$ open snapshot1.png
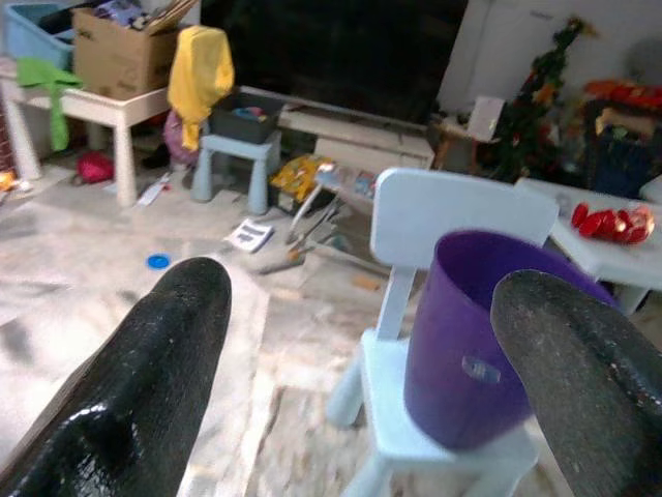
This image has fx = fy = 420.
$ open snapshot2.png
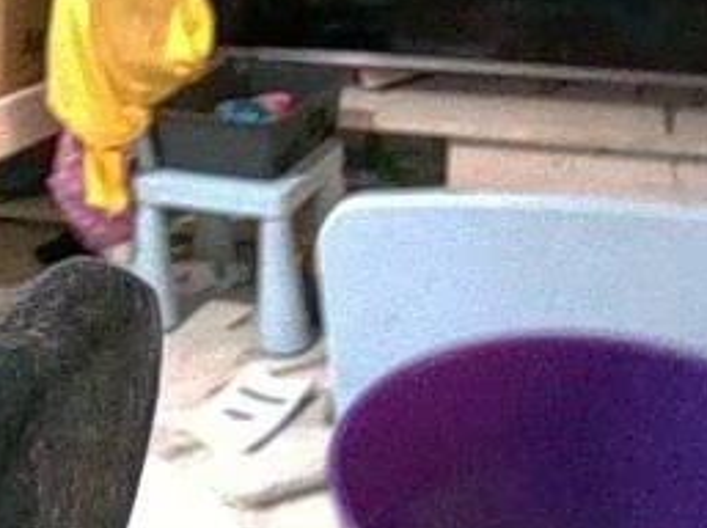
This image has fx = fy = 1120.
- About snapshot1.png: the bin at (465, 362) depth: 0.567 meters
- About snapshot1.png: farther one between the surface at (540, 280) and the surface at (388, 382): the surface at (388, 382)
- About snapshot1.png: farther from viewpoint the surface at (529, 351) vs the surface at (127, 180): the surface at (127, 180)
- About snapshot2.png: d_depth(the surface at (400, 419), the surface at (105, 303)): 0.542 meters
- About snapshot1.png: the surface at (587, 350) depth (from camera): 0.069 meters
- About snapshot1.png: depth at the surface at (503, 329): 0.097 meters
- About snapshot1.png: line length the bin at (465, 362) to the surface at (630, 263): 0.763 meters
